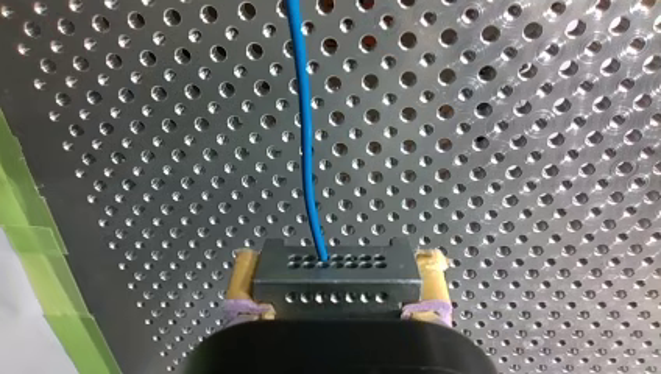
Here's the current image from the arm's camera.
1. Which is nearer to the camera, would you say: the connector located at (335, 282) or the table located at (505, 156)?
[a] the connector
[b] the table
a
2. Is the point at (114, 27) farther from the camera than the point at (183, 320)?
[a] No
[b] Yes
a
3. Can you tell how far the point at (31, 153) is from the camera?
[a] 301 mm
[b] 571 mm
a
